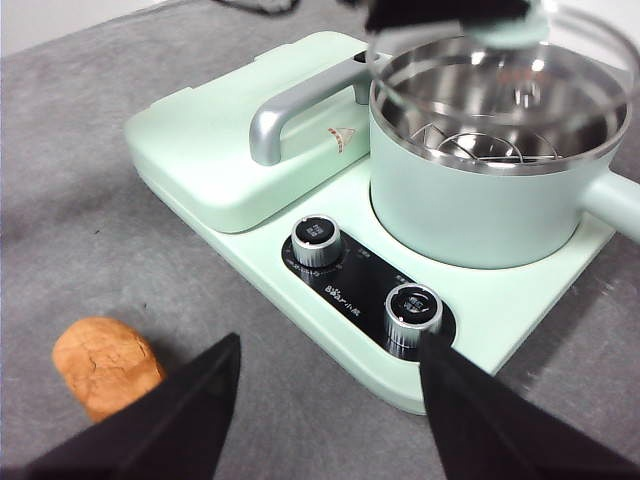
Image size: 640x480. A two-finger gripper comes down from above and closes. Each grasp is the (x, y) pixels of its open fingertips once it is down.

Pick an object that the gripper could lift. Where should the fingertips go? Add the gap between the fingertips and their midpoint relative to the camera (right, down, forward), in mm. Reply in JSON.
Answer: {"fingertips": [[367, 310], [460, 327]], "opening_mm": 55, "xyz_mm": [51, 48, 271]}

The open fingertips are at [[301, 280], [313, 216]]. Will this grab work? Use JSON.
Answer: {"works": true}

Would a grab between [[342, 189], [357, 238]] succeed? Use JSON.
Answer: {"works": false, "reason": "misses"}

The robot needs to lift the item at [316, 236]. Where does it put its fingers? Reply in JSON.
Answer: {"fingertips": [[295, 212], [348, 284]]}

